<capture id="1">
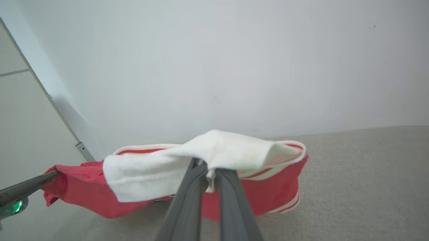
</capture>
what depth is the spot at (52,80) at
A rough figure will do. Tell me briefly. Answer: It's 0.98 metres away.
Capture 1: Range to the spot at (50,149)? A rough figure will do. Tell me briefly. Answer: It's 0.91 metres away.
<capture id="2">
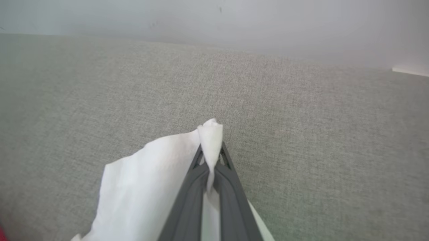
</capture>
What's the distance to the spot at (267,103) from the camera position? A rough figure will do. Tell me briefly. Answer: 0.16 metres, roughly.
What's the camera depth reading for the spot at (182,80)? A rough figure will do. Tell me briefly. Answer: Approximately 0.19 metres.
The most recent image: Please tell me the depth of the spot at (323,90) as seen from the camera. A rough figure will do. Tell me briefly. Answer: 0.17 metres, roughly.
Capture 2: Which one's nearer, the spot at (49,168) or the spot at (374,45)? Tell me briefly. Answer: That's the spot at (49,168).
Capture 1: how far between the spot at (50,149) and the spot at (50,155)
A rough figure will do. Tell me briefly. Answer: It comes to 0.04 metres.
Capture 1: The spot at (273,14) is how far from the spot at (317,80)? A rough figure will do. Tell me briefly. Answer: About 0.26 metres, straight-line.
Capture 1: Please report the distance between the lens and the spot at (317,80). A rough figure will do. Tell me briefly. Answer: Around 0.56 metres.
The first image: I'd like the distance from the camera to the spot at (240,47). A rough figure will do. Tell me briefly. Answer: I'd estimate 0.59 metres.
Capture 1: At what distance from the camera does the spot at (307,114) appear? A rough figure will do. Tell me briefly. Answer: About 0.62 metres.
